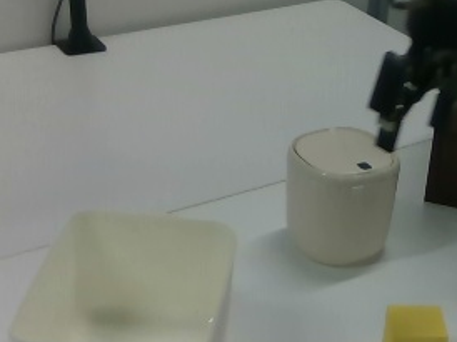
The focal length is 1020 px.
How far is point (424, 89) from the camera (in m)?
0.98
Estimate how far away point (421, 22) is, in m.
0.95
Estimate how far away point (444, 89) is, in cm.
106.1
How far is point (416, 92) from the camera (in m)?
0.98
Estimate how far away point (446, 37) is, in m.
0.95
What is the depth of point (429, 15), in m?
0.95
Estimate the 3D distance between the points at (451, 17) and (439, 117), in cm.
15.4
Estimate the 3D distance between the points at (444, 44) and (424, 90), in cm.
5.3
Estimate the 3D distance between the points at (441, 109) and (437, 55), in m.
0.10
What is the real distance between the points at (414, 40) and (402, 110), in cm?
6.7
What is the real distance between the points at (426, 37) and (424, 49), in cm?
1.1
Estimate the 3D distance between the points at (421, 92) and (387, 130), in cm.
5.0
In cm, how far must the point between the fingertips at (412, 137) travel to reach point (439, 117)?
4.4
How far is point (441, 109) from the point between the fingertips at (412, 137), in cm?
4.8
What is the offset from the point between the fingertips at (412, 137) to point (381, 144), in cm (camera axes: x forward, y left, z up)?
-4.3, 3.4, -1.1
